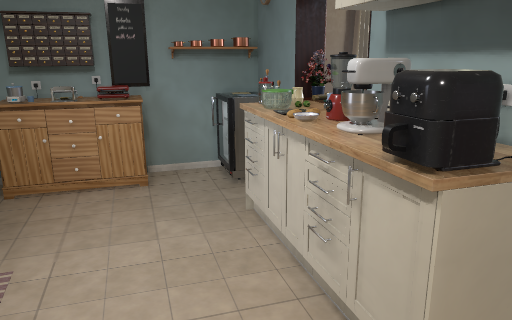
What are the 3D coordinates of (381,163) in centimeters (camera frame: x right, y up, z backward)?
(44.8, -1.2, -143.1)

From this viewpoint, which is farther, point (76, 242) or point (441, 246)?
point (76, 242)

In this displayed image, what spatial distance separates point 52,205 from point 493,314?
342.1 centimetres

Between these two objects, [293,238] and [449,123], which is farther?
[293,238]

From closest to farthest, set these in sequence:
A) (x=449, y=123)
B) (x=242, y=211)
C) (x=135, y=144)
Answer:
(x=449, y=123)
(x=242, y=211)
(x=135, y=144)

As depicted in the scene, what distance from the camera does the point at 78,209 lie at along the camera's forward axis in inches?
136.69

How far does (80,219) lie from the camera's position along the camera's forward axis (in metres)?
3.255

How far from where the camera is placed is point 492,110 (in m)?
1.225

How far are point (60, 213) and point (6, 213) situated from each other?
461mm

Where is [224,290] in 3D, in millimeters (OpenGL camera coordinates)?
(-177, -731, -2246)

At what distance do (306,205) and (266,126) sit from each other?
2.478ft

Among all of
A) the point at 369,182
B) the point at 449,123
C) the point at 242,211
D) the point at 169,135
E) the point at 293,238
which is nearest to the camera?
the point at 449,123

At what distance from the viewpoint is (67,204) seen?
3593mm

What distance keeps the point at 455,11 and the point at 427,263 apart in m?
1.209

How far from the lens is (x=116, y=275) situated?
2.410 metres

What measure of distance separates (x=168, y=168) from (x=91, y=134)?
3.426 feet

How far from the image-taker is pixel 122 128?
12.761 feet

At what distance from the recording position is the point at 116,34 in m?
4.134

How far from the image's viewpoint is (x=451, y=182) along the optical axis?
1.210 metres

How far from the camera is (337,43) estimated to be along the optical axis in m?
4.910

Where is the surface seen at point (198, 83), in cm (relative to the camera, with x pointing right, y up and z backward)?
(-64.8, 86.3, -452.0)

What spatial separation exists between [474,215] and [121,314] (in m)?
1.693

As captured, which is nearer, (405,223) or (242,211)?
(405,223)
